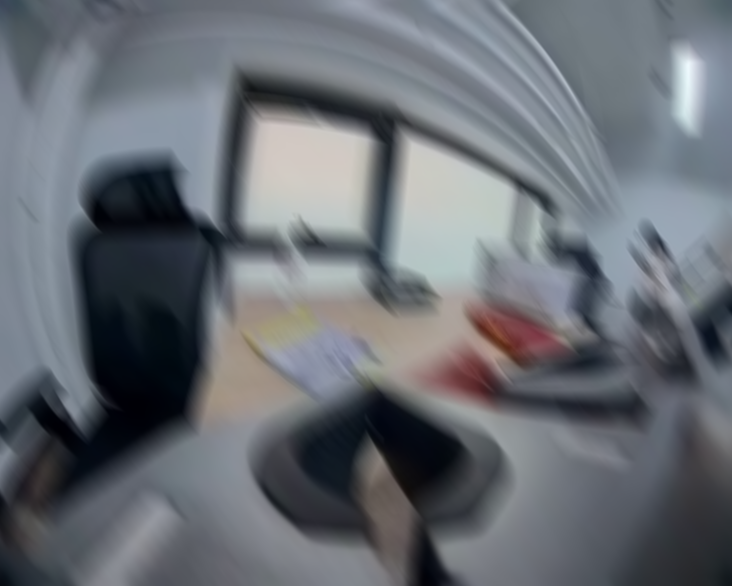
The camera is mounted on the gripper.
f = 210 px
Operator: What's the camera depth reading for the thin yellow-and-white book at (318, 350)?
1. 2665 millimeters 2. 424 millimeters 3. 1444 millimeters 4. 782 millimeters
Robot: 2
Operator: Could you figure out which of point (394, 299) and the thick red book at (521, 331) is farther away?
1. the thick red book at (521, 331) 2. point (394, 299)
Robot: 2
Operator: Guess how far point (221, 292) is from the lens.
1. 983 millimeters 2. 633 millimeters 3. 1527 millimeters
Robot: 1
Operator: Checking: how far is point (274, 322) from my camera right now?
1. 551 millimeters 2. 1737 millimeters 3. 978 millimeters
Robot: 1
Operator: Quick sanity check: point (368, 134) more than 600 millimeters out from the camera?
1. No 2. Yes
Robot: 2
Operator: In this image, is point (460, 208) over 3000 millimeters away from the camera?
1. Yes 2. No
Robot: 2
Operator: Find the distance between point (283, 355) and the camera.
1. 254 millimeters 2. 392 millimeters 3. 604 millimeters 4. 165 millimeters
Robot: 2
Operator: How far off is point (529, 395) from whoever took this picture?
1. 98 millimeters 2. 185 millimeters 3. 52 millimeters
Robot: 1
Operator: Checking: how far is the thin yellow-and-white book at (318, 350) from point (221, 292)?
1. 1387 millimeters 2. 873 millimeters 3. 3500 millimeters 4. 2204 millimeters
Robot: 2
